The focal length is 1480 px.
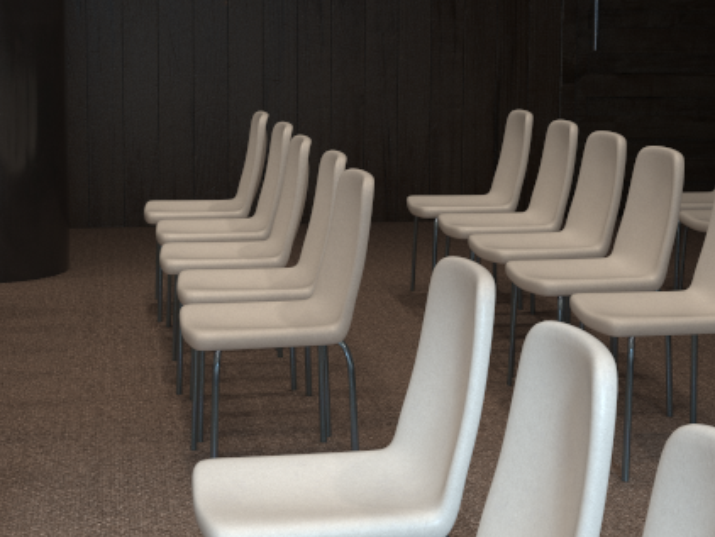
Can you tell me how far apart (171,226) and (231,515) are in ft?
11.7

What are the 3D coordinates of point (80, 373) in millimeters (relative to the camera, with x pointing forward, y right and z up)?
(5634, -1039, -391)

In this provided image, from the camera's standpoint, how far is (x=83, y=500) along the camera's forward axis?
166 inches

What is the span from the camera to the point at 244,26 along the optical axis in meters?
9.11

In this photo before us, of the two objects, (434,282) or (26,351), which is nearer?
(434,282)

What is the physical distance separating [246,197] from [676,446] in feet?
15.8

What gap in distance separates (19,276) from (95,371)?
1924 millimetres

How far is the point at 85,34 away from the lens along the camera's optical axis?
29.4ft

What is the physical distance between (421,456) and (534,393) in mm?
627

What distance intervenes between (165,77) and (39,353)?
3.47 m

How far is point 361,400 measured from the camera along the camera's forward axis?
5.28m

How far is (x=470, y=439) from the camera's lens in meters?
2.70

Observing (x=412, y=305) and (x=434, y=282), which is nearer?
(x=434, y=282)

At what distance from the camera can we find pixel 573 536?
2185 millimetres

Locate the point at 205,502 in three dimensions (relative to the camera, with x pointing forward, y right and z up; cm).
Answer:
(282, -28, -44)

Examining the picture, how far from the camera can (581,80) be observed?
31.4ft

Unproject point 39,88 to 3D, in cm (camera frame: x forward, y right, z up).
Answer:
(735, -157, 89)

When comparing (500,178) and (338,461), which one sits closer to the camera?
(338,461)

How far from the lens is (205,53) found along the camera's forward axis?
9.10 metres

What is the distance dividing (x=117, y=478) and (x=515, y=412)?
2.22 metres

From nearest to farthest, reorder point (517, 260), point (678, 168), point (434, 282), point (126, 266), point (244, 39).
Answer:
point (434, 282) < point (678, 168) < point (517, 260) < point (126, 266) < point (244, 39)

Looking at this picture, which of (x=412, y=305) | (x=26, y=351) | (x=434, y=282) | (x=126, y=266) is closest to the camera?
(x=434, y=282)

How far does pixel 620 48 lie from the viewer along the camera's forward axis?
377 inches
